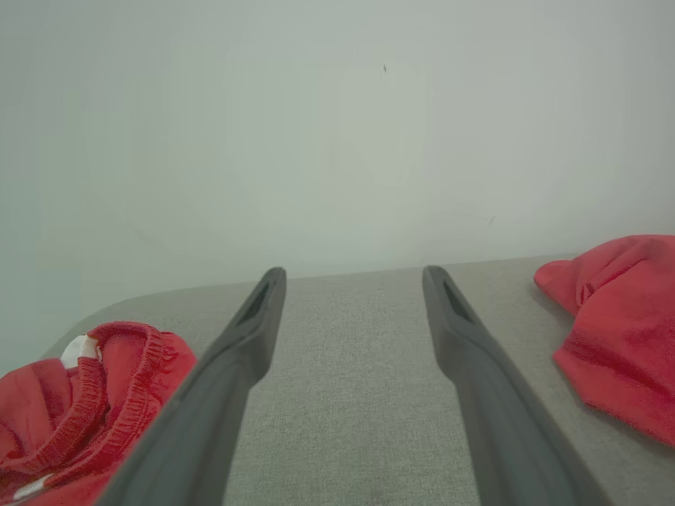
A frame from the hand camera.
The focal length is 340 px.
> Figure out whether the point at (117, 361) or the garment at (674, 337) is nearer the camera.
the garment at (674, 337)
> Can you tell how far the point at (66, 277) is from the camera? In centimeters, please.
59.9 centimeters
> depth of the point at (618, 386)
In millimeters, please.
228 millimeters
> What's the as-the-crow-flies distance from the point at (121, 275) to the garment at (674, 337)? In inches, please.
28.6 inches
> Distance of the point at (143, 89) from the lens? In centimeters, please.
48.7 centimeters
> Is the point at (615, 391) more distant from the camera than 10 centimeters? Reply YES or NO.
YES
